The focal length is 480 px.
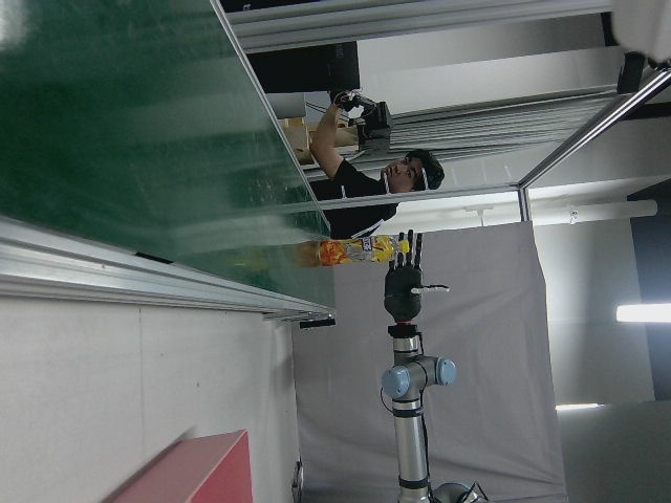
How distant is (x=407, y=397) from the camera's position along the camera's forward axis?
127.7 centimetres

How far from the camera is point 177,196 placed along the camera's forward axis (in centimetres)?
31.4

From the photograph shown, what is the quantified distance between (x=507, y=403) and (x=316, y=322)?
2.544 ft

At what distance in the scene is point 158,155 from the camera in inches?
11.43

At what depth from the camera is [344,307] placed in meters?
1.81

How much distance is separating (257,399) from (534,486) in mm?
1081

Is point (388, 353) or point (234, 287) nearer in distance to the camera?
point (234, 287)

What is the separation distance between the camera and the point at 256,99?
598 millimetres

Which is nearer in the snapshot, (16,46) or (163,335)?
(16,46)

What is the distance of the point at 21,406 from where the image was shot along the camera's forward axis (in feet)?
1.44

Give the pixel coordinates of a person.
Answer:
[368,183]

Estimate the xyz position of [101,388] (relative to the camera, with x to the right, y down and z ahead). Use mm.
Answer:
(-277, 161, 567)

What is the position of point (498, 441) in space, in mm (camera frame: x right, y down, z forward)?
(569, 672, 1705)

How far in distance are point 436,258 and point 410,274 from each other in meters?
0.42

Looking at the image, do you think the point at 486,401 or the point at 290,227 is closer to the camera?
the point at 290,227

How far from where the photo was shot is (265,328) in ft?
4.64

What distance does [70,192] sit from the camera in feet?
0.66

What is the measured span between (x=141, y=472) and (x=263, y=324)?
76.8cm
